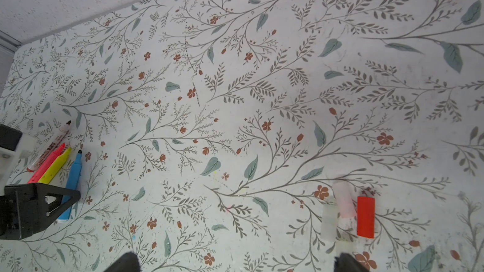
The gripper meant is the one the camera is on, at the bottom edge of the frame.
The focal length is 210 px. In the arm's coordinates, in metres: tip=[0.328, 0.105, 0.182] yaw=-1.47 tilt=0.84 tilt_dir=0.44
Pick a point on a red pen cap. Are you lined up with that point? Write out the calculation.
Red pen cap: at (366, 203)
Spot straight below the gripper: (286, 235)
Offset right in the picture ~ 0.087 m
Offset up in the picture ~ 0.031 m
Picture right, in the arm's axes = (cos(yaw), sin(yaw)) = (cos(-1.47), sin(-1.47)) = (0.101, -0.995)
Picture up, in the arm's axes = (-sin(yaw), cos(yaw)) = (0.995, 0.101)
Move = offset right * picture right + offset up * picture up = 0.087 * (0.101, -0.995) + 0.031 * (0.995, 0.101) = (0.040, -0.083) m
Target = tip + move = (0.328, 0.105) + (0.040, -0.083) = (0.368, 0.022) m
Length of the move = sqrt(0.040**2 + (-0.083)**2) = 0.092 m
Lined up (within 0.02 m)? 0.092 >= 0.02, so no
